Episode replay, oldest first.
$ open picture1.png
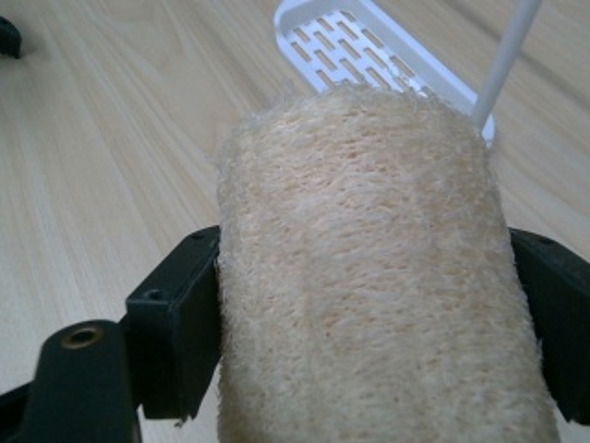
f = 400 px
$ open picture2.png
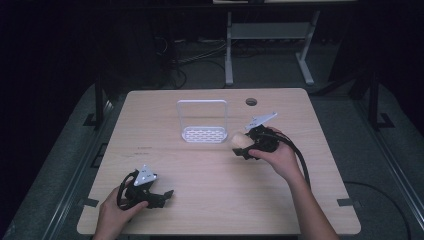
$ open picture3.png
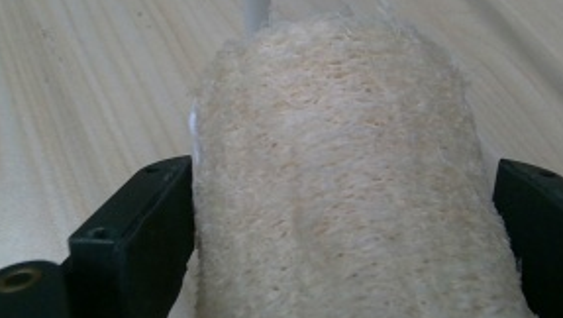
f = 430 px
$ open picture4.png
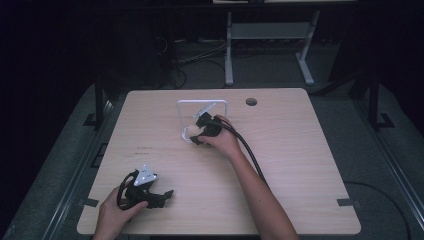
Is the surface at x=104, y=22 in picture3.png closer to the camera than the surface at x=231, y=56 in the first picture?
yes
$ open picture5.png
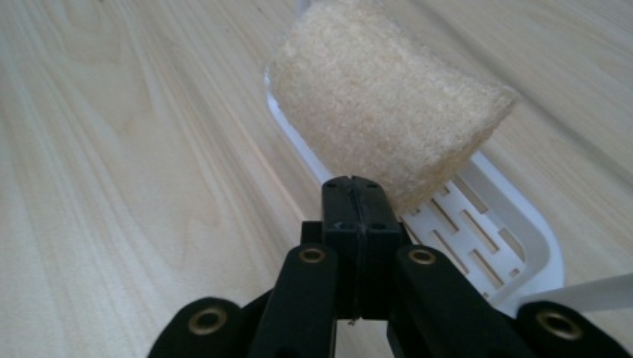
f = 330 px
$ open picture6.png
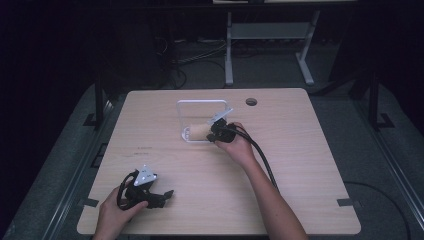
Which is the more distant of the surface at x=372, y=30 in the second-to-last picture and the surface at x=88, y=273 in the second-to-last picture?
surface at x=88, y=273 in the second-to-last picture
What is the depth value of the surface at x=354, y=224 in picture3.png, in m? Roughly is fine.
0.07
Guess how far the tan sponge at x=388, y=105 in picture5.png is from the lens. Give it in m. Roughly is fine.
0.10
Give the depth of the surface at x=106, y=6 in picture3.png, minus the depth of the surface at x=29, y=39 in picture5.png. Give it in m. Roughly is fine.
-0.03
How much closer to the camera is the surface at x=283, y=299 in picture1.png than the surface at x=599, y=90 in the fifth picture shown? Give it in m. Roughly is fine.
0.12
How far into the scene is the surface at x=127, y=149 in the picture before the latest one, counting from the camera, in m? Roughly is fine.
0.16
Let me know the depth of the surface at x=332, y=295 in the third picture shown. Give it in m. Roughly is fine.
0.06
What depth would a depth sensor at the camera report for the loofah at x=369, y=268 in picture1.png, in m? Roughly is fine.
0.07
